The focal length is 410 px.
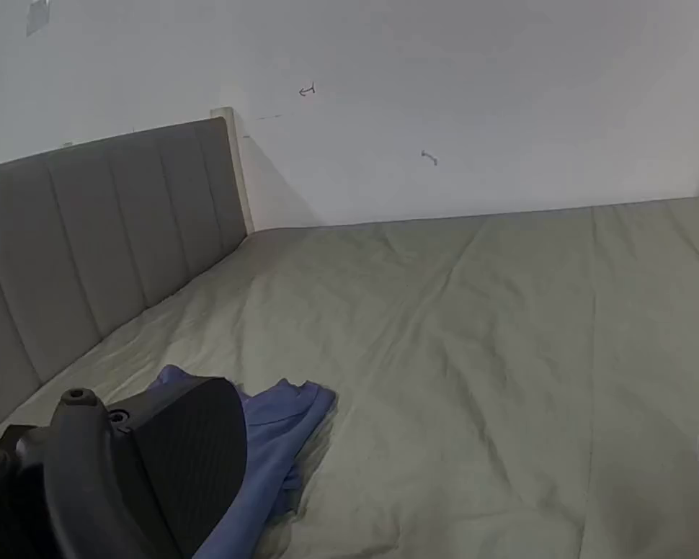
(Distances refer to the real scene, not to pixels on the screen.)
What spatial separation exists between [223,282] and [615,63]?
3.684 feet

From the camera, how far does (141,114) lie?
4.218 feet

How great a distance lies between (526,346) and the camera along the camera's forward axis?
50.4 centimetres

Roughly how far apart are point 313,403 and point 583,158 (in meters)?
0.93

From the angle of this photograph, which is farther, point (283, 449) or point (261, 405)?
point (261, 405)

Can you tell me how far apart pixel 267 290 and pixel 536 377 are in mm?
554

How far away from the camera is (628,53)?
2.522 feet

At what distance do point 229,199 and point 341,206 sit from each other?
1.083 ft

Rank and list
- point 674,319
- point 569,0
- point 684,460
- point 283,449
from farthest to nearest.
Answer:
point 569,0 > point 674,319 > point 283,449 > point 684,460

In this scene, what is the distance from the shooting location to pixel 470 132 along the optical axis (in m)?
1.00

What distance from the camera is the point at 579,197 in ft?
3.23

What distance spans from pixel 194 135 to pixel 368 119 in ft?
1.56

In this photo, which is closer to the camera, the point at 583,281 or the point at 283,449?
the point at 283,449

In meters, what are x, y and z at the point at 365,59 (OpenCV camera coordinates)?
(0.019, -0.583, 0.997)

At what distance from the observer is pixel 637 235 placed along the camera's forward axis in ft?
2.34

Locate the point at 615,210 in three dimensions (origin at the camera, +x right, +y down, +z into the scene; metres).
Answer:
(0.674, -0.156, 0.880)

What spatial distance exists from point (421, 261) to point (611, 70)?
720mm

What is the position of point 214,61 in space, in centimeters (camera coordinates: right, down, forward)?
(-45.7, -62.9, 112.6)

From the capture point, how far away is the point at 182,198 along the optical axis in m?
0.97

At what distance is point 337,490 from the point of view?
37.4 cm

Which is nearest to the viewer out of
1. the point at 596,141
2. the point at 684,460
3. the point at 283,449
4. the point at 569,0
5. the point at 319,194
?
the point at 684,460

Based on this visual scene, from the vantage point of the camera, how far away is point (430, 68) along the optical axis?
95.7 centimetres

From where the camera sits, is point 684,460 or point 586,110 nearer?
point 684,460
